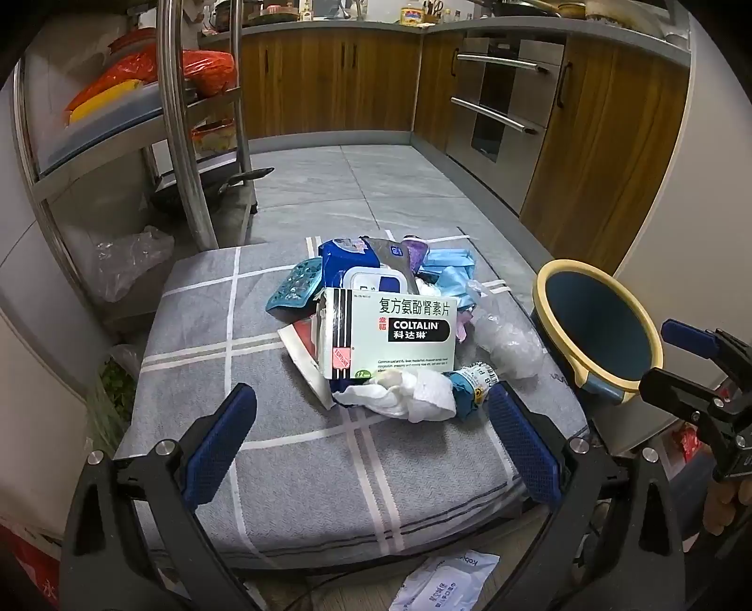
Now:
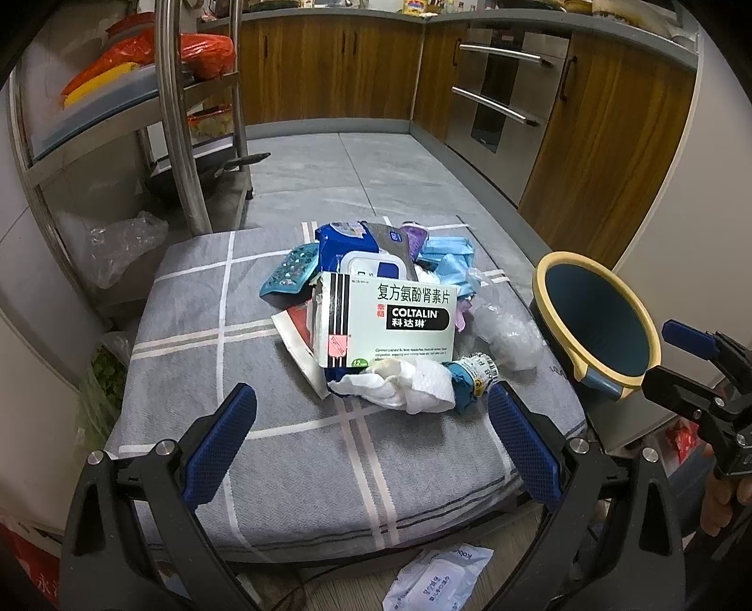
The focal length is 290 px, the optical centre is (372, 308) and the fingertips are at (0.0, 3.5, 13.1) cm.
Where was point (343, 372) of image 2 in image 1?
[347, 383]
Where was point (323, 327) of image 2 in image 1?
[327, 341]
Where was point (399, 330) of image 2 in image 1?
[401, 342]
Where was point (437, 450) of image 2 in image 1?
[439, 457]
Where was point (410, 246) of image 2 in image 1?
[411, 260]
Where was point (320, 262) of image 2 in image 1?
[324, 278]
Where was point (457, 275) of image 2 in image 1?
[457, 287]
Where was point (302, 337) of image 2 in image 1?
[307, 349]
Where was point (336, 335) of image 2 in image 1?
[340, 348]
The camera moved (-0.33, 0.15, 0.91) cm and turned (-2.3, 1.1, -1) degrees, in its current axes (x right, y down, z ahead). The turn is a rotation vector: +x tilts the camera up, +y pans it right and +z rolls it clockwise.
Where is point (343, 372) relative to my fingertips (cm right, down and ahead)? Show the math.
In image 1: (347, 383)
Lens distortion: small
Corrected for the turn = (347, 383) rotated by (2.3, -1.1, 1) degrees = (340, 370)
Parallax in x = 340 − 343 = -3 px, too small to triangulate
Estimated depth ≈ 21.4 cm
Right of the camera = (x − centre x) × depth ÷ focal length = (343 − 372) × 21.4 ÷ 290 = -2.1 cm
Down from the camera = (y − centre y) × depth ÷ focal length = (372 − 308) × 21.4 ÷ 290 = 4.7 cm
Offset = (right, down, depth) − fingertips = (-2.1, 4.7, 21.4) − (0.0, 3.5, 13.1) = (-2.1, 1.2, 8.3) cm
Would the fingertips close on that exact spot? no
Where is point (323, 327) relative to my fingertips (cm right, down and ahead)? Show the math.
In image 1: (327, 341)
Lens distortion: small
Corrected for the turn = (327, 341) rotated by (2.3, -1.1, 1) degrees = (321, 329)
Parallax in x = 321 − 323 = -2 px, too small to triangulate
Estimated depth ≈ 20.8 cm
Right of the camera = (x − centre x) × depth ÷ focal length = (323 − 372) × 20.8 ÷ 290 = -3.5 cm
Down from the camera = (y − centre y) × depth ÷ focal length = (327 − 308) × 20.8 ÷ 290 = 1.4 cm
Offset = (right, down, depth) − fingertips = (-3.5, 1.4, 20.8) − (0.0, 3.5, 13.1) = (-3.5, -2.1, 7.7) cm
Would the fingertips close on that exact spot? no
